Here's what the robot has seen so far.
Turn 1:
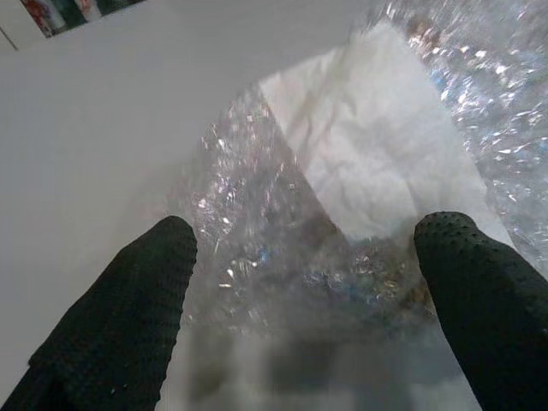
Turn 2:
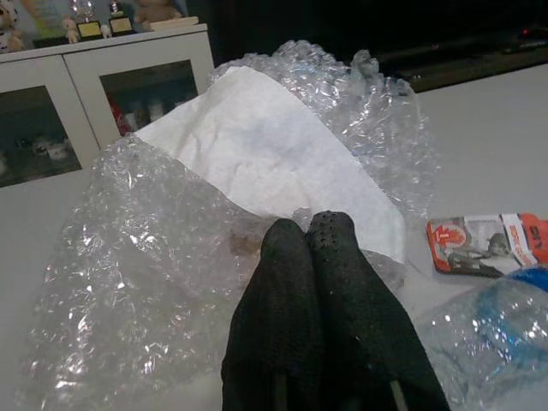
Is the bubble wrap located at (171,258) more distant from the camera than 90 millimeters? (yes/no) yes
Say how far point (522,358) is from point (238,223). Roughly 177 millimeters in a straight line.
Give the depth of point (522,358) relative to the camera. The camera is 184 millimeters from point (522,358).
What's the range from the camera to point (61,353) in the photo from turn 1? Close to 56 millimeters.
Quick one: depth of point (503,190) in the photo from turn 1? Close to 108 millimeters.
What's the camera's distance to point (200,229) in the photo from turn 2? Roughly 113 millimeters.
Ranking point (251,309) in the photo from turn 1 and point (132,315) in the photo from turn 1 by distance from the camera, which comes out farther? Point (251,309) in the photo from turn 1 is further away.
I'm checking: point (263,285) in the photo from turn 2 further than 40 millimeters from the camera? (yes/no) yes
